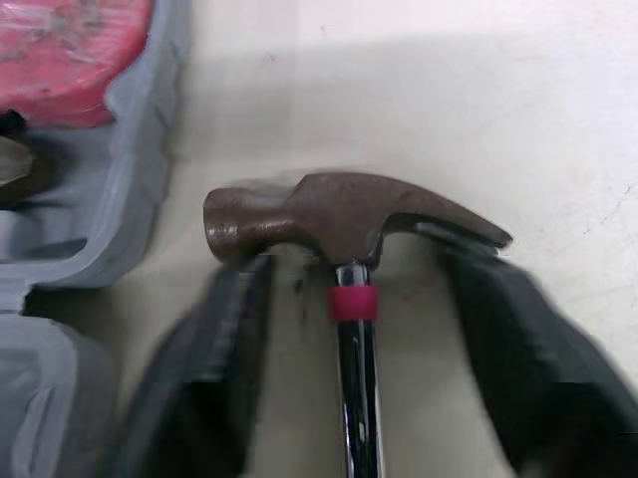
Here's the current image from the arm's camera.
### From the spot at pixel (293, 238), how far is the hammer at (348, 225)? Measure in centimeters.
1.4 cm

### Compute the norm of the vector from the spot at pixel (586, 162) to the spot at pixel (476, 377).
a. 35.5 cm
b. 3.4 cm
c. 16.2 cm
d. 7.4 cm
d

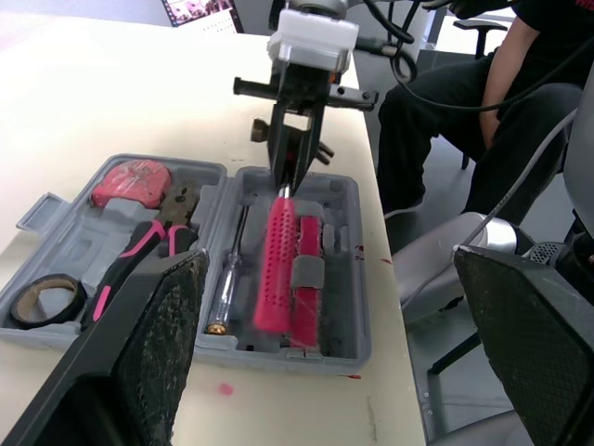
### From the spot at pixel (274, 165), how far is the spot at pixel (354, 310)?
a. 12.1 cm
b. 26.2 cm
c. 5.6 cm
d. 2.6 cm
a

### Compute the norm of the vector from the spot at pixel (162, 186) to the spot at pixel (148, 367).
a. 44.7 cm
b. 29.6 cm
b

